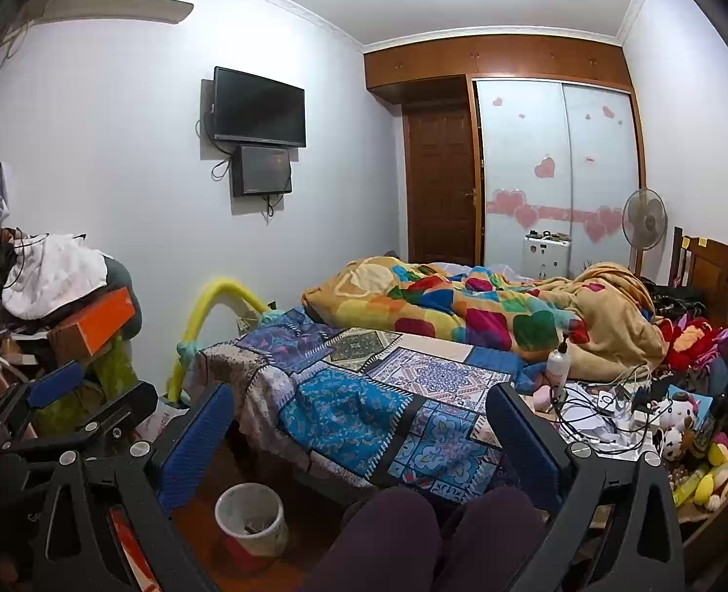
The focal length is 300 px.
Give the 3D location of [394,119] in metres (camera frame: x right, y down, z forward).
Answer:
(0.355, -1.999, 2.964)

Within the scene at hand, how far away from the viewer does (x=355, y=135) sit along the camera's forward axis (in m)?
2.377

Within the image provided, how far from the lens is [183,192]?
118.3cm

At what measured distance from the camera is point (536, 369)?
0.695 metres

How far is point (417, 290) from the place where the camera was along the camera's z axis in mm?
1154

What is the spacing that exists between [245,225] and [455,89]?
2.358 meters

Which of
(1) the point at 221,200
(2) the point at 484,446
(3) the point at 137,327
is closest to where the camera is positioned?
(2) the point at 484,446

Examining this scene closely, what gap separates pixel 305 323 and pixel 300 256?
108.2 cm

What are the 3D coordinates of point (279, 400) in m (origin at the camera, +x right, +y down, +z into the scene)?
(-0.195, 0.242, 0.645)

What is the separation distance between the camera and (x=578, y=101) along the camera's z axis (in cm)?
157.8

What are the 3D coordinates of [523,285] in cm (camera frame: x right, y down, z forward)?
(79.9, -5.8, 134.9)

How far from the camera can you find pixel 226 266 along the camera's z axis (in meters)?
1.477

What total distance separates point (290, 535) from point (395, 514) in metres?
0.603

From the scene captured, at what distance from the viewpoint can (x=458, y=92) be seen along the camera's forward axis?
2.378 metres

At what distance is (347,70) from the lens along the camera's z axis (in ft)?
6.970

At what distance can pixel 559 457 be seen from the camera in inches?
2.95

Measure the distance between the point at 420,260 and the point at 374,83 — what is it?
1.996 m

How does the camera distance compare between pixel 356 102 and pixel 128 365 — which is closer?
pixel 128 365

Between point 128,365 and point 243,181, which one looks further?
point 243,181

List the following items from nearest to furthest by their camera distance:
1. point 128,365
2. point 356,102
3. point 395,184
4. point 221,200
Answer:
point 128,365, point 221,200, point 356,102, point 395,184

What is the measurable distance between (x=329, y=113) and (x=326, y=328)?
1863 mm

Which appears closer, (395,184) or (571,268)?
(571,268)

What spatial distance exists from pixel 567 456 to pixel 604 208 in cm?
263.5
